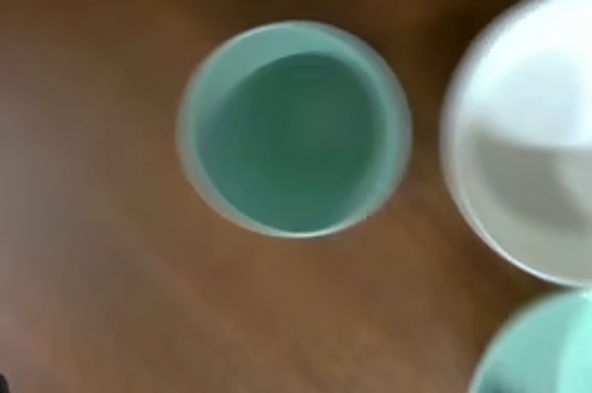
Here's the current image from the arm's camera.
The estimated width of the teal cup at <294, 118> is 104 millimetres.
